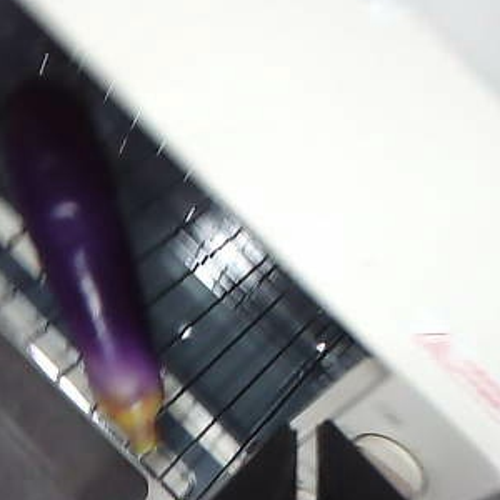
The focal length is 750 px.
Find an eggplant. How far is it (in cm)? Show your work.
Position in the image: (82, 259)
Edge pixels: (29, 83), (151, 448)
Apparent size = sqrt((151 - 29)^2 + (448 - 83)^2) = 385 px
Real size ≈ 19.4 cm
Depth = focal length * real size / apparent size = 750 * 19.4 / 385 = 37.8 cm
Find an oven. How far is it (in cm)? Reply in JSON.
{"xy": [307, 115], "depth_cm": 34.9}
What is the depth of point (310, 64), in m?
0.370
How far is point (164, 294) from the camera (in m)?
0.482
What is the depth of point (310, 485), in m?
0.369
